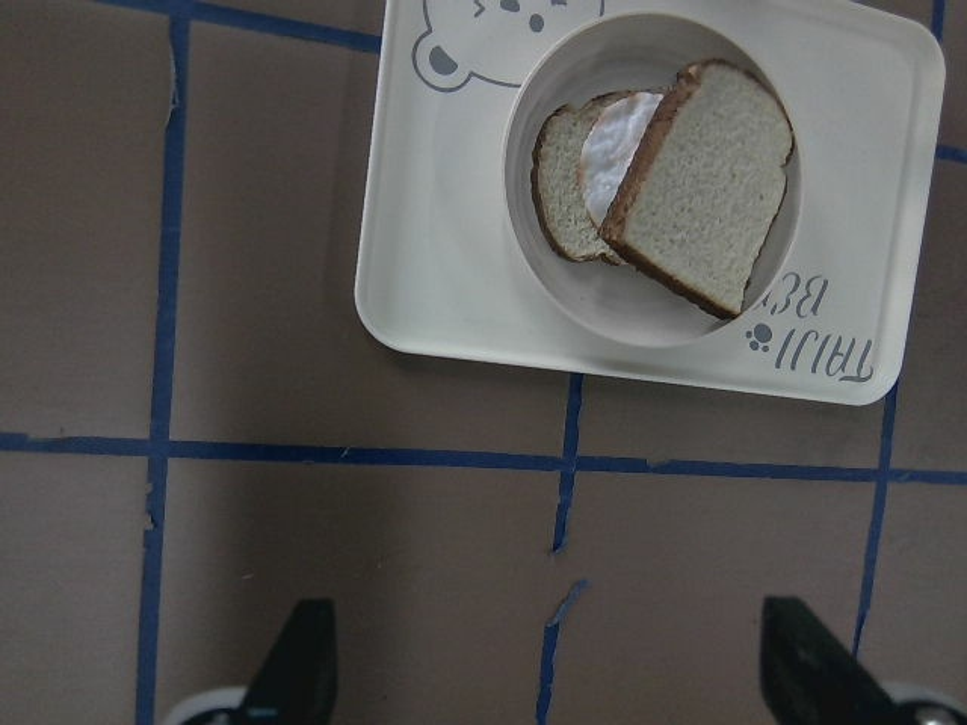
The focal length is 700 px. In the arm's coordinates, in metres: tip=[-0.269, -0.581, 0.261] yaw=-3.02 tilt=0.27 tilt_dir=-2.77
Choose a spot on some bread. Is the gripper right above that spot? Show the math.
Bread: pixel (692, 210)
Where the gripper would land: (396, 444)
Error right in the picture ≈ 0.165 m
Error up in the picture ≈ 0.132 m
Picture right, in the arm's axes = (cos(yaw), sin(yaw)) = (cos(-3.02), sin(-3.02)) = (-0.993, -0.121)
Picture up, in the arm's axes = (-sin(yaw), cos(yaw)) = (0.121, -0.993)
Move = error right · picture right + error up · picture up = 0.165 · (-0.993, -0.121) + 0.132 · (0.121, -0.993) = (-0.148, -0.151) m
Target = tip + move = (-0.269, -0.581) + (-0.148, -0.151) = (-0.417, -0.732) m
Distance to move = √((-0.148)² + (-0.151)²) = 0.211 m
Lined up (within 0.02 m)? 0.211 ≥ 0.02, so no
